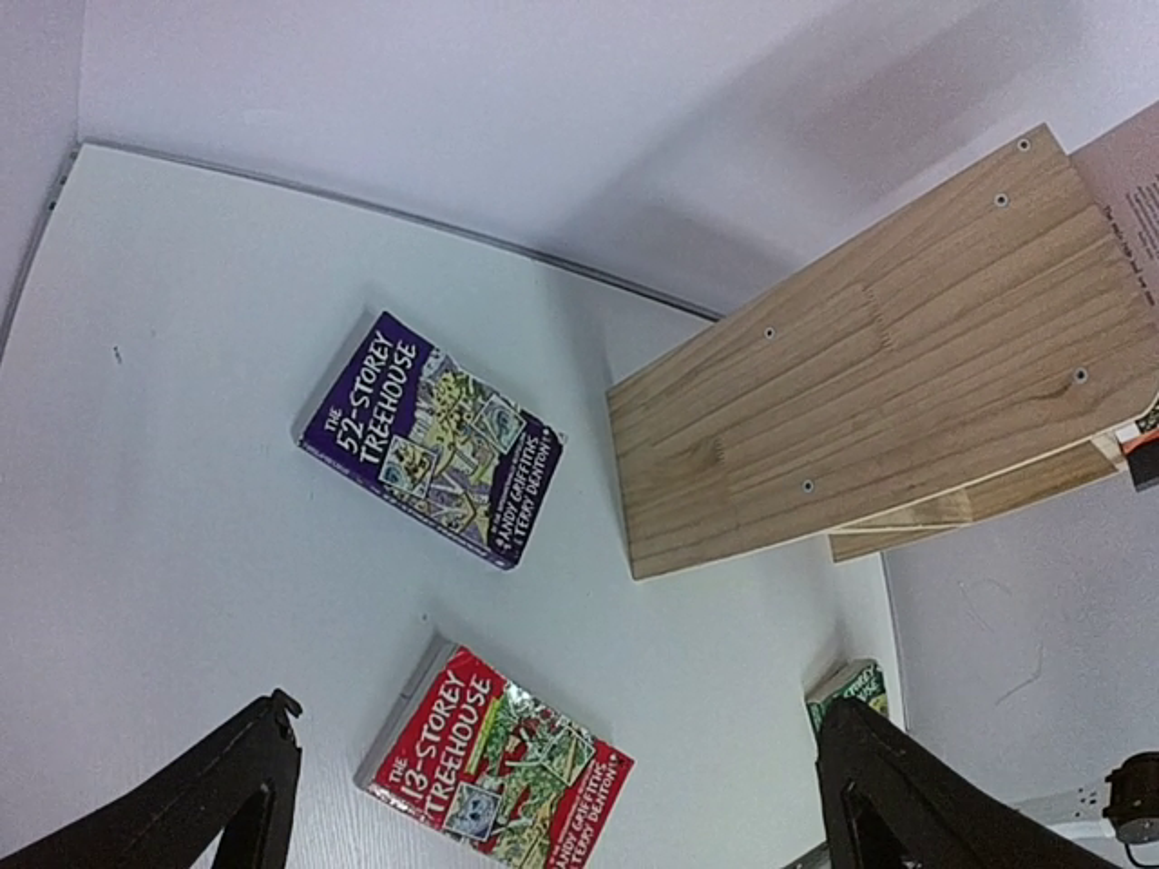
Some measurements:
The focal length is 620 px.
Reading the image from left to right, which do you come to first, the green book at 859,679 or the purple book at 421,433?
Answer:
the purple book
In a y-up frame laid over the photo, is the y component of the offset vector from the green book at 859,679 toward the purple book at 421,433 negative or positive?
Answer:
positive
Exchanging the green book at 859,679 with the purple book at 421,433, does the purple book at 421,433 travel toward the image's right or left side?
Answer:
right
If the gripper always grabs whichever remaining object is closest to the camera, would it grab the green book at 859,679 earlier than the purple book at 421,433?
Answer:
no
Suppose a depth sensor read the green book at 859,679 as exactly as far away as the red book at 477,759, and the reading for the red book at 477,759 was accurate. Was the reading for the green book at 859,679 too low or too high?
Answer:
too low
